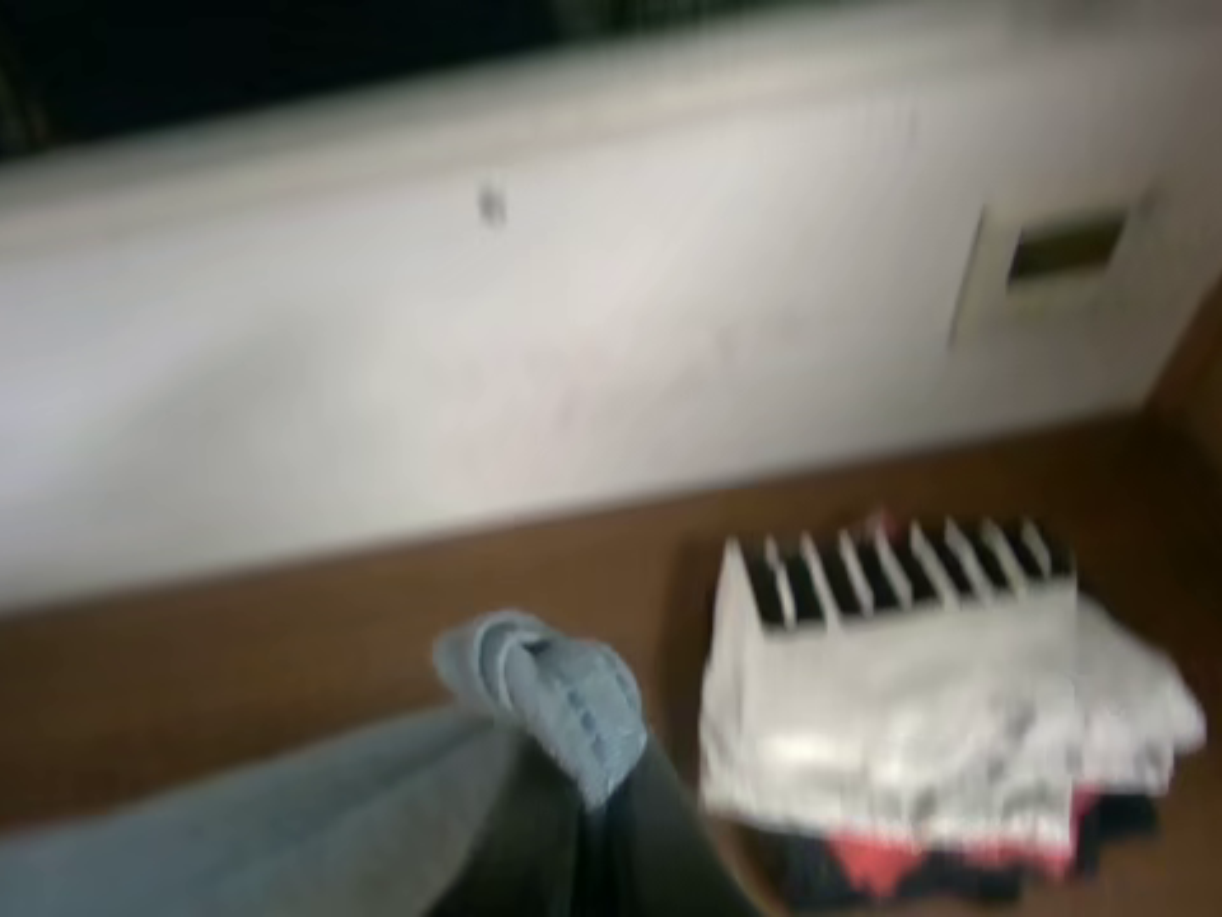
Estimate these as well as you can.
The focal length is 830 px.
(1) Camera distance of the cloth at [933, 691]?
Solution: The camera is 57 cm from the cloth at [933, 691].
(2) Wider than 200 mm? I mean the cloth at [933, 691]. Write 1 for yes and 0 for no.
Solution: 1
